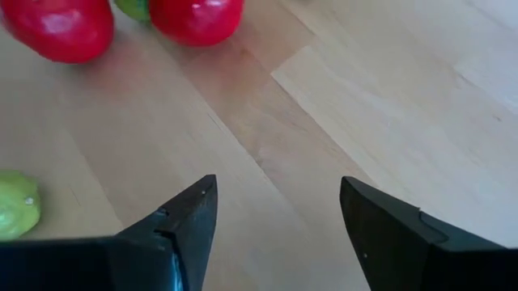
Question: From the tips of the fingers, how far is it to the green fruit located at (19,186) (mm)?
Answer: roughly 164 mm

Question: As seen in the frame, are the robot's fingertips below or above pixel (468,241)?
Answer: above

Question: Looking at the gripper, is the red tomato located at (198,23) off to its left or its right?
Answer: left

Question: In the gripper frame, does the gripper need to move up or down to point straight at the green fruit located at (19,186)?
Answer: down

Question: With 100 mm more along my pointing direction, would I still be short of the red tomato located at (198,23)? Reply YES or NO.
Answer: NO

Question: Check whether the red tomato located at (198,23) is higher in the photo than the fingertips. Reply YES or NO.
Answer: YES

